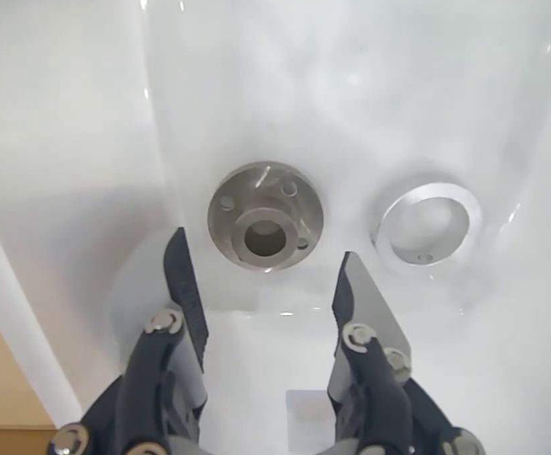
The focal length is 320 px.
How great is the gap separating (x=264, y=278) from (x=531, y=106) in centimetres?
14.9

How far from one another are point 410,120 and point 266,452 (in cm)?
29.2

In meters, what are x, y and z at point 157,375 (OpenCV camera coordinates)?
(-0.030, 0.037, 0.075)

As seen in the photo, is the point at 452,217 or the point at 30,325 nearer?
the point at 30,325

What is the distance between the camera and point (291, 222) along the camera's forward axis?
0.492 feet

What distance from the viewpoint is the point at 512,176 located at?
0.16 m

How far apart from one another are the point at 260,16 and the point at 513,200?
0.15 meters

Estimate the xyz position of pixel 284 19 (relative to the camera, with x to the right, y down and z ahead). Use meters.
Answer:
(0.003, -0.081, 0.130)

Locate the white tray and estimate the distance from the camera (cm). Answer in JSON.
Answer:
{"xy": [358, 40], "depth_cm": 13.5}

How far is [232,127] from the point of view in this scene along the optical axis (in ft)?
0.48

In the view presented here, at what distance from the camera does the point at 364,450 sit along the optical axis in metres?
0.06

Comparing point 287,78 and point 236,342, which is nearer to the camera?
point 287,78

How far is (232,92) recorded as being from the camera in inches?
5.52

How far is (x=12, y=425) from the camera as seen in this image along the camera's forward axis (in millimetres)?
238

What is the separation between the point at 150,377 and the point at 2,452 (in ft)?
0.97

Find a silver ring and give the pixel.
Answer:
[428,220]

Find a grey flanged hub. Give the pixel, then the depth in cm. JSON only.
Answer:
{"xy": [265, 215], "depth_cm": 14.7}

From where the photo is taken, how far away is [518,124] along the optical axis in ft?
0.50

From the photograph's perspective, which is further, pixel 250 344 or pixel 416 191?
pixel 250 344

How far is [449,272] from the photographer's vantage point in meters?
0.18
